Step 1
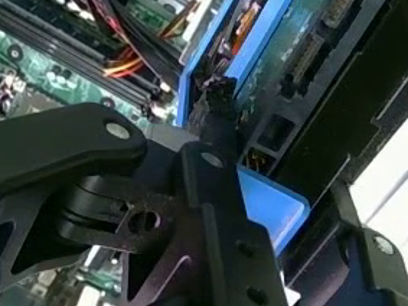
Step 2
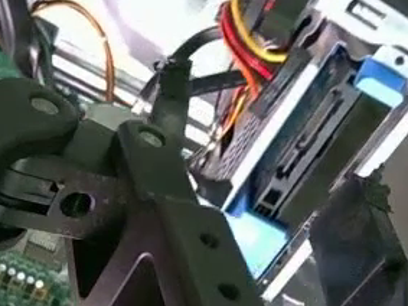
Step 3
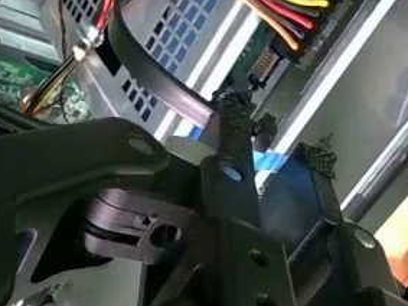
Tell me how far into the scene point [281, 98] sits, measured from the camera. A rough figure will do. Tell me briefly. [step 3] Its depth is about 197 mm.
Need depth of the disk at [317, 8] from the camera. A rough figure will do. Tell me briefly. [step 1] The depth is 124 mm.
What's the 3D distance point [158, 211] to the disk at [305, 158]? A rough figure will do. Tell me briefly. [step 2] roughly 134 mm
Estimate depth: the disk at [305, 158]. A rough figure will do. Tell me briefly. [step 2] Roughly 215 mm.
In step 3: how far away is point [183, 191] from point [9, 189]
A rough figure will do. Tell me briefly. Estimated: 39 mm.
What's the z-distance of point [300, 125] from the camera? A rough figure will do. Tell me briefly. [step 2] I'd estimate 215 mm.
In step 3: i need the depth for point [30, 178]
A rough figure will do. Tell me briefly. Its depth is about 87 mm.
